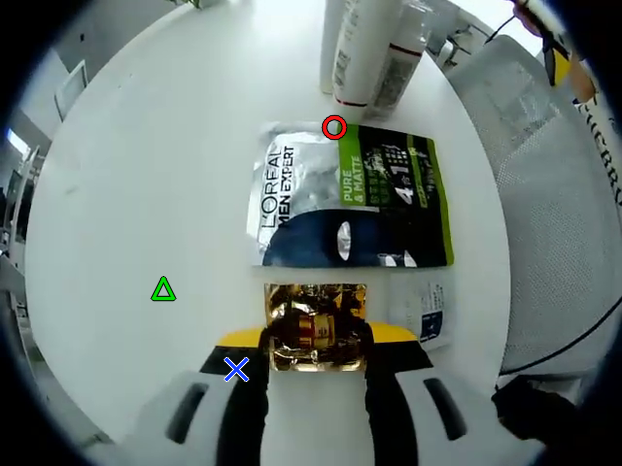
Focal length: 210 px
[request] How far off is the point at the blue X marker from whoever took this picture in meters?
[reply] 0.061
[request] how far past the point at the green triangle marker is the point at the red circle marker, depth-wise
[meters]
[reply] 0.033
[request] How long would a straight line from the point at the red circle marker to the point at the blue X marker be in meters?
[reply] 0.174
